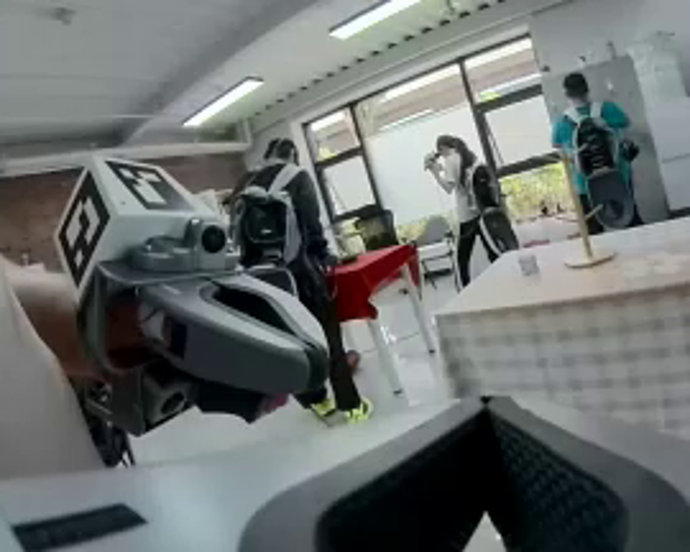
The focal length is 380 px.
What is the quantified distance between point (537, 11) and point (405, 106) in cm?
220.5

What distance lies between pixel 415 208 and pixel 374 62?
2059mm

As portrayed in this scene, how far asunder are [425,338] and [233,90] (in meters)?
3.13

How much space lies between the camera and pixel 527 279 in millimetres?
1037

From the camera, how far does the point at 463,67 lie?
14.085ft

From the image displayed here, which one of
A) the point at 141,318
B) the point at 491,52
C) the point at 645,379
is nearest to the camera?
the point at 141,318

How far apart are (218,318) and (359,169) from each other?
5.74 metres

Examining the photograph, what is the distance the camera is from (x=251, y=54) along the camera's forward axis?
3.95 m

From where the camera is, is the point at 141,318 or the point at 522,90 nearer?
the point at 141,318

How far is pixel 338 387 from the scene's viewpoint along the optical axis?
2.31 metres

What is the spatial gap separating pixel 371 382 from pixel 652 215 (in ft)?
9.94

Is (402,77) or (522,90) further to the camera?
(402,77)

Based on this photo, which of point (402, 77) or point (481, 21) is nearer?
point (481, 21)

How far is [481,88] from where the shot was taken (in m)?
4.28

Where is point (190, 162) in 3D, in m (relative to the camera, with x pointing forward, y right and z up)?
(5.792, -2.327, 1.577)

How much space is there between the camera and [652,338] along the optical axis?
0.71m

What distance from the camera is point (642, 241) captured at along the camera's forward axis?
89.3 cm

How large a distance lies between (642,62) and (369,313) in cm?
338.5

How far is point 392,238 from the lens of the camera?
17.528 feet

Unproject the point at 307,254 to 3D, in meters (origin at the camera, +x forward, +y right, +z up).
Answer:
(2.258, -0.207, 0.119)

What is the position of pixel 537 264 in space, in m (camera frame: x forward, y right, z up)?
(1.092, 0.584, 0.024)

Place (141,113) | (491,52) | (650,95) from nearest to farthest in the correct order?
1. (650,95)
2. (491,52)
3. (141,113)

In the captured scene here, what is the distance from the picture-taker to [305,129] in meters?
5.96
